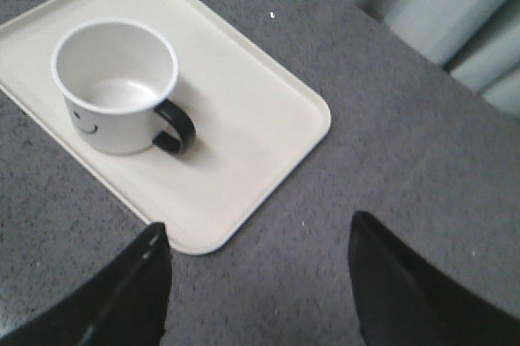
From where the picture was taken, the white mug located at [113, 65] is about 41.2 centimetres away.
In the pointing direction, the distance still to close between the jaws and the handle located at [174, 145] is 26.4 centimetres.
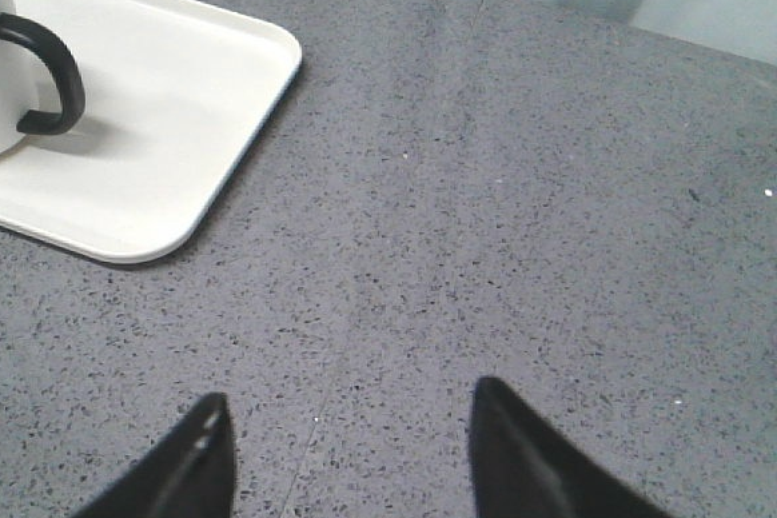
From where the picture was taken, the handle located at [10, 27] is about 31.2 centimetres away.
